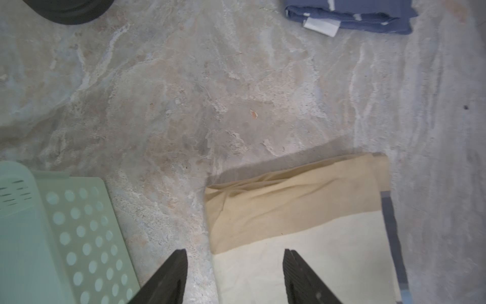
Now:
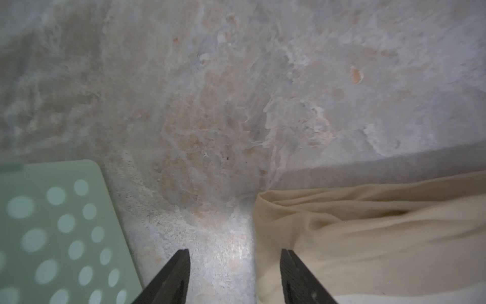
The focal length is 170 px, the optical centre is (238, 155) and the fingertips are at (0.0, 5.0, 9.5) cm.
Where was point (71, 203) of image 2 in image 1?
[90, 200]
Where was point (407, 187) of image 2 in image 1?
[289, 172]
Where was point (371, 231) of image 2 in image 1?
[264, 194]
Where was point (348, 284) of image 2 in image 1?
[262, 231]
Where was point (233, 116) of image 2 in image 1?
[188, 142]
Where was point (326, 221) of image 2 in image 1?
[239, 192]
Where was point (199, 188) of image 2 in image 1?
[170, 188]
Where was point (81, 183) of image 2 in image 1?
[94, 190]
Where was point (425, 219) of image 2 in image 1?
[292, 185]
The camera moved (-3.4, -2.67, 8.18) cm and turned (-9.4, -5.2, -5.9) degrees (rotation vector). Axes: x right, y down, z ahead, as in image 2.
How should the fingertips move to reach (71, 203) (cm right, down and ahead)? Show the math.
Match in image 1: (90, 200)
Lens distortion: small
Without the rotation = (90, 200) rotated by (9.4, 5.2, 5.9) degrees = (116, 156)
Parallax in y = 156 - 203 = -47 px
Pixels from centre = 156 - 155 = 1 px
Depth = (focal length × move down - pixels from centre × move ahead) / parallax = (170 × (-2.67) - 1 × 8.18) / (-47) = (-453.9 - 8.18) / (-47) = -462.08 / (-47) = 9.8 cm
Right of the camera ≈ -9.7 cm
Down from the camera ≈ 2.6 cm
From the fingertips = (right, down, depth) - fingertips = (-9.7, 2.6, 9.8) - (0.0, 5.0, 9.5) = (-9.7, -2.4, 0.3) cm
Between the fingers? no
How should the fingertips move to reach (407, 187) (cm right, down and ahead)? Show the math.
Match in image 1: (289, 172)
Lens distortion: small
Without the rotation = (289, 172) rotated by (9.4, 5.2, 5.9) degrees = (305, 150)
Parallax in x = 305 - 407 = -102 px
Pixels from centre = 305 - 238 = 67 px
Depth = (focal length × move right - pixels from centre × move ahead) / parallax = (170 × (-3.4) - 67 × 8.18) / (-102) = (-578 - 548.06) / (-102) = -1126.06 / (-102) = 11.0 cm
Right of the camera = (x - centre x) × depth / focal length = (407 - 238) × 11.0 / 170 = 10.9 cm
Down from the camera = (y - centre y) × depth / focal length = (187 - 155) × 11.0 / 170 = 2.1 cm
From the fingertips = (right, down, depth) - fingertips = (10.9, 2.1, 11.0) - (0.0, 5.0, 9.5) = (10.9, -2.9, 1.5) cm
Between the fingers? no
